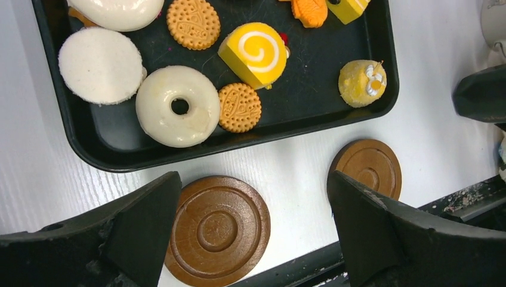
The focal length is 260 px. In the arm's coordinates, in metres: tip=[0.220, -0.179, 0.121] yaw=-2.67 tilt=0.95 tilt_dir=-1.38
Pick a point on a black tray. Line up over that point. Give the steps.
Black tray: at (304, 107)
Going straight down, the gripper lands at: (213, 164)
Error right in the picture ≈ 0.103 m
Error up in the picture ≈ 0.061 m
Picture right, in the arm's axes = (cos(yaw), sin(yaw)) = (cos(-2.67), sin(-2.67)) = (-0.891, -0.454)
Picture up, in the arm's axes = (-sin(yaw), cos(yaw)) = (0.454, -0.891)
Move = error right × picture right + error up × picture up = 0.103 × (-0.891, -0.454) + 0.061 × (0.454, -0.891) = (-0.064, -0.101) m
Goal = tip + move = (0.220, -0.179) + (-0.064, -0.101) = (0.156, -0.280) m
Distance to move = √((-0.064)² + (-0.101)²) = 0.120 m
Lined up before moving (within 0.02 m)? 0.120 ≥ 0.02, so no
